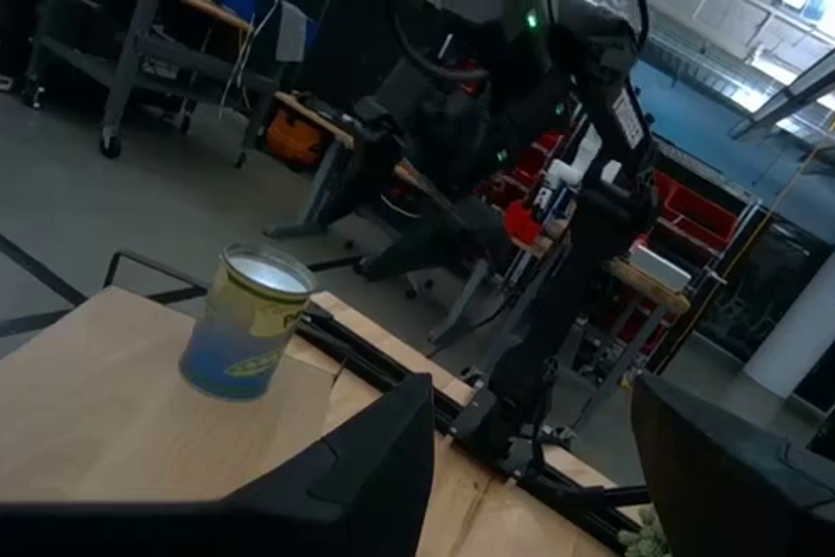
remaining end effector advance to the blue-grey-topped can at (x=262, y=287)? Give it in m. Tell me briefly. Estimated 0.264 m.
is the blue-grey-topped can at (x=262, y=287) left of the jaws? yes
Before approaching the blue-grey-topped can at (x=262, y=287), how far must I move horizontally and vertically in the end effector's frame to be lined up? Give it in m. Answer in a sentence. Go 0.171 m left and 0.060 m down.
